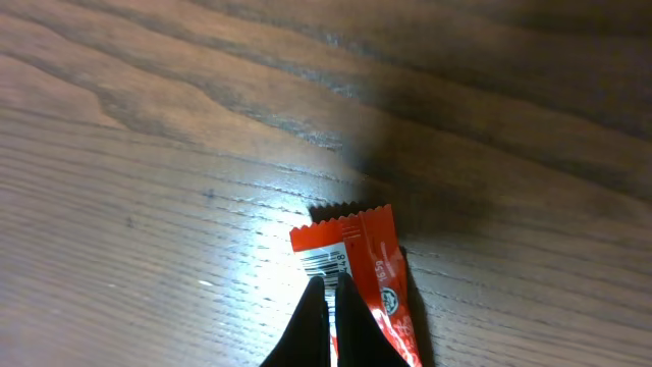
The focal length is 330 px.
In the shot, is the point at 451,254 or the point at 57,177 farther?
the point at 57,177

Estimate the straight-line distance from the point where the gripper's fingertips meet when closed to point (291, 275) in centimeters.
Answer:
2.7

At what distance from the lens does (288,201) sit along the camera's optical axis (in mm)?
113

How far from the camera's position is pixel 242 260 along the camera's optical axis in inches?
4.80

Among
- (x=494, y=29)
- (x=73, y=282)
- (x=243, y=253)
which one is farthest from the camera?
(x=73, y=282)

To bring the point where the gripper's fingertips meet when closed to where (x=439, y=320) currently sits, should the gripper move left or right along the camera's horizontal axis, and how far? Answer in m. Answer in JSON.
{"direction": "right", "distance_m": 0.040}

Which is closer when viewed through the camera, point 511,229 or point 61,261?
point 511,229

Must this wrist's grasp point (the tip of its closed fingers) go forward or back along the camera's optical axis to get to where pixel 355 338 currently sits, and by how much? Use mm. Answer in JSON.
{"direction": "back", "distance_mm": 35}

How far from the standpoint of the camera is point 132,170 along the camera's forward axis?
12.4 centimetres

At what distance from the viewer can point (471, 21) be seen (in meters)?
0.091

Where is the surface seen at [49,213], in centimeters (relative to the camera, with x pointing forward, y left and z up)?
(13.6, 11.4, -1.3)

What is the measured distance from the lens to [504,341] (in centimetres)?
10.8

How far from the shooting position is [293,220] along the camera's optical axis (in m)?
0.114

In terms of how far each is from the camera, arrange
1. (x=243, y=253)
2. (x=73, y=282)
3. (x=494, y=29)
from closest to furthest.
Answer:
(x=494, y=29), (x=243, y=253), (x=73, y=282)

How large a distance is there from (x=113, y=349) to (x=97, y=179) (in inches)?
3.02

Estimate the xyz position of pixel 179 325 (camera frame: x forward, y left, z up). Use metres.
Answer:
(0.134, 0.059, -0.059)

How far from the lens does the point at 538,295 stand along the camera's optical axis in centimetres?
10.3

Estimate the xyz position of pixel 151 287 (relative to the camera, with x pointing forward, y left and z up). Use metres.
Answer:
(0.133, 0.070, -0.043)

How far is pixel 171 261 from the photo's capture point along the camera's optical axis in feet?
0.422

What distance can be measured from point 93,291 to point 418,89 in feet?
0.502

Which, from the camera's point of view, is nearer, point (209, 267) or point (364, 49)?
point (364, 49)

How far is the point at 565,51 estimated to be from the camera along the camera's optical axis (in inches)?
3.47

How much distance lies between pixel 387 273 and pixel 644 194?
0.245 ft

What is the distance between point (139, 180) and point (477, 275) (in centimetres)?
12.4

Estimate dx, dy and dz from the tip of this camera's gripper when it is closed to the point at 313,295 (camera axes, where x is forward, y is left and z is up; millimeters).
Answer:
(-16, 2, 8)

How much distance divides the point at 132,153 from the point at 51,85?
4.1 centimetres

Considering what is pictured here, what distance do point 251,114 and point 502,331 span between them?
0.109 m
